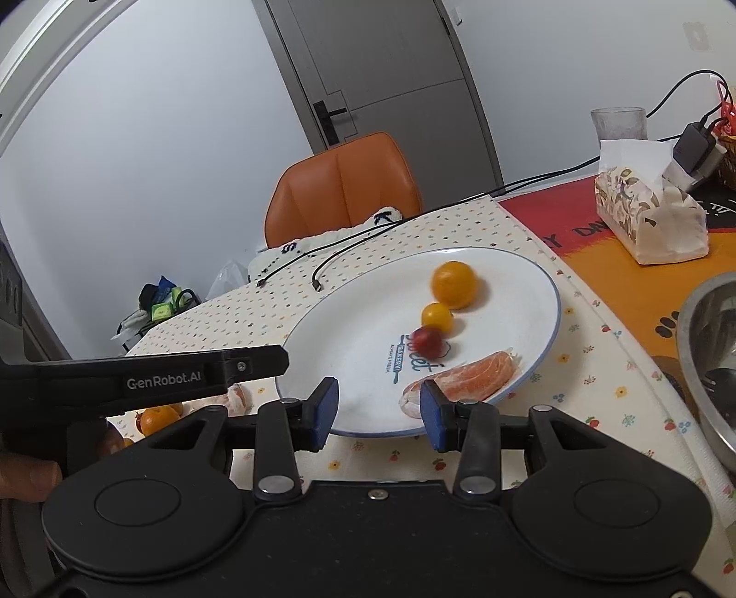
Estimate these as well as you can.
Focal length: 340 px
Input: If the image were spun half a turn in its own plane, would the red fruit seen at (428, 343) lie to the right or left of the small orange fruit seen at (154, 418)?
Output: left
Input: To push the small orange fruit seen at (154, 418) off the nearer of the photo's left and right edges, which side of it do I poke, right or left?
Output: right
